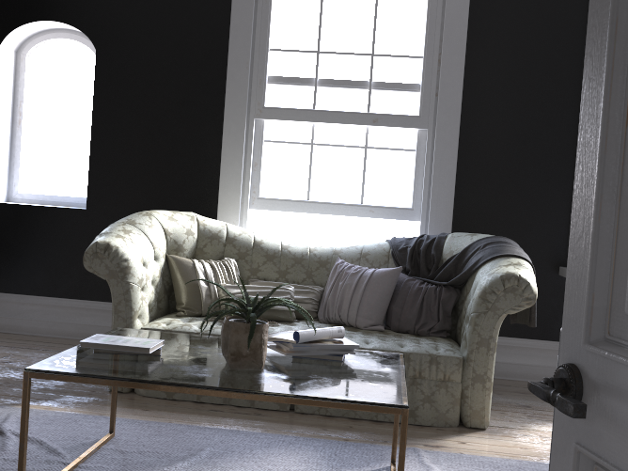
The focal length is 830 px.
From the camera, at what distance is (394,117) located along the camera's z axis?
650 cm

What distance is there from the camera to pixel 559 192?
651 centimetres

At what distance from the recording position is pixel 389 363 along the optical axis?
3.79 m

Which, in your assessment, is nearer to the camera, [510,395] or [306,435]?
[306,435]

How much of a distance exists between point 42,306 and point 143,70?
2.12m

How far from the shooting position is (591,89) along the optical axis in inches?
55.6

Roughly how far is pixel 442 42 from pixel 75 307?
12.0ft

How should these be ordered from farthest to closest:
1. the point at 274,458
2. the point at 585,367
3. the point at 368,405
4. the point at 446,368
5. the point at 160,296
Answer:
the point at 160,296 > the point at 446,368 > the point at 274,458 > the point at 368,405 > the point at 585,367

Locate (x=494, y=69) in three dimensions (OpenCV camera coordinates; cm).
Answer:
(140, -130, 652)

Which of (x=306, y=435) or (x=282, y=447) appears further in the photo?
(x=306, y=435)

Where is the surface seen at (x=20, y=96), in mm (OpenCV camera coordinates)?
(-2553, -1209, 7179)

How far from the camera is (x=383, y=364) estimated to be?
3.76 metres

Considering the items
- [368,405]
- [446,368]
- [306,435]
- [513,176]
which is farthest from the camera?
[513,176]

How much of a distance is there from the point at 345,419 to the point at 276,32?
3.19m

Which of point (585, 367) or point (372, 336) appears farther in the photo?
point (372, 336)

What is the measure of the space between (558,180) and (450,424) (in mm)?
2440

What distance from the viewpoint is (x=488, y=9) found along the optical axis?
6.51 metres

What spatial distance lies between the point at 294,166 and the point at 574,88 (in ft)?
7.38

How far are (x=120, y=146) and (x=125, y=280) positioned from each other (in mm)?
1999

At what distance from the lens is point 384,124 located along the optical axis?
6.50 m

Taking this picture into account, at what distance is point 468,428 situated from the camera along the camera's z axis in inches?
196

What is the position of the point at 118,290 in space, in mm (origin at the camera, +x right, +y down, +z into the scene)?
(-1210, 338, 5142)

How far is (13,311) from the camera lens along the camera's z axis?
6917 millimetres
